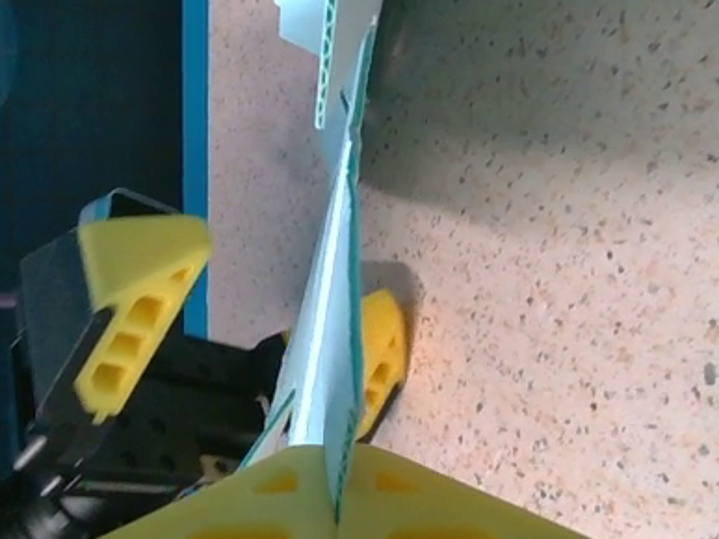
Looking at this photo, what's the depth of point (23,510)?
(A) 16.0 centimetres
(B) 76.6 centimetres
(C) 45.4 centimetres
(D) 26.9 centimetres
(D)
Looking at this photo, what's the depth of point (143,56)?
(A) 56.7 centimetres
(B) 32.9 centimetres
(A)
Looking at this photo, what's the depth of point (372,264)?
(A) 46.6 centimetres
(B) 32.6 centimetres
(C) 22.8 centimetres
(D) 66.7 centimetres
(B)
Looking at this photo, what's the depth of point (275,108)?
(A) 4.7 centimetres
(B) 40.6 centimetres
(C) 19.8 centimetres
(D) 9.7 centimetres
(B)
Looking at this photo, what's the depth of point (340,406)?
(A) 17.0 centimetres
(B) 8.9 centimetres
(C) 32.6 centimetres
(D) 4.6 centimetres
(B)
